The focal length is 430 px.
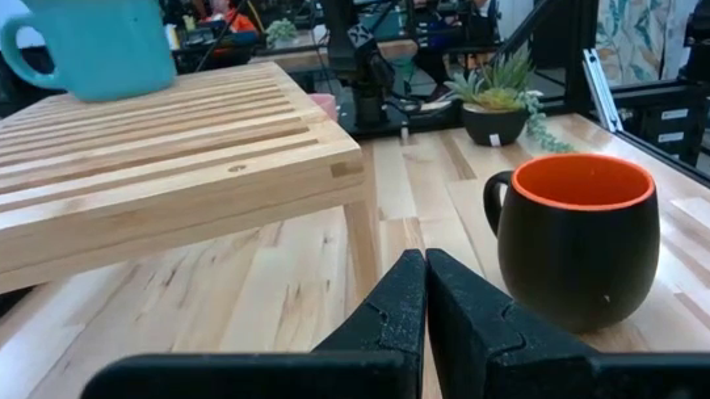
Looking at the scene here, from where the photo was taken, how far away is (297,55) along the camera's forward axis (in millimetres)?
2244

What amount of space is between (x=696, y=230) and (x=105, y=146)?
1.650ft

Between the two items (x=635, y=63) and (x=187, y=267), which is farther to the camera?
(x=635, y=63)

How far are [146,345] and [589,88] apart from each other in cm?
75.5

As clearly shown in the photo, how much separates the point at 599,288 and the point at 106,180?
0.931 ft

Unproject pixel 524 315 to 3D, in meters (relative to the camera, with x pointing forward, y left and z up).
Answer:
(0.068, -0.028, -0.019)

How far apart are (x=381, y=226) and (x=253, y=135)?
0.841 feet

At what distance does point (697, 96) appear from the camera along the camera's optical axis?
73.2 centimetres

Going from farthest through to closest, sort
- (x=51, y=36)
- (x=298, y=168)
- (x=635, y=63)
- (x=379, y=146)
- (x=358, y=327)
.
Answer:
(x=635, y=63) → (x=379, y=146) → (x=51, y=36) → (x=298, y=168) → (x=358, y=327)

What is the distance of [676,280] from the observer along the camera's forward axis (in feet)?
1.087

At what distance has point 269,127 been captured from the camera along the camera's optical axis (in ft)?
0.860

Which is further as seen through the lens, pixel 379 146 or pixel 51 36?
pixel 379 146

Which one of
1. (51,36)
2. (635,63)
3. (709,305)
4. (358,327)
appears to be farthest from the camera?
(635,63)

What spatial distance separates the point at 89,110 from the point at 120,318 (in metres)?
0.190

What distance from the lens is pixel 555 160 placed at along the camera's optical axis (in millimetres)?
302

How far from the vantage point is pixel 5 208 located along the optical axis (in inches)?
7.92

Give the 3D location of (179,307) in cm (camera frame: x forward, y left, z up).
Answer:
(40.1, 16.1, -9.9)

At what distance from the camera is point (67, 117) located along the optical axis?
377 millimetres

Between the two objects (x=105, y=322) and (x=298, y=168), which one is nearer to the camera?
(x=298, y=168)

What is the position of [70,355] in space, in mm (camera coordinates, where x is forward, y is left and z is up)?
(364, 234, -128)

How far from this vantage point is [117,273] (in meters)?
0.475

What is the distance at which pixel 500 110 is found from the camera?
62.0 cm

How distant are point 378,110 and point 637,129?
19.41 inches
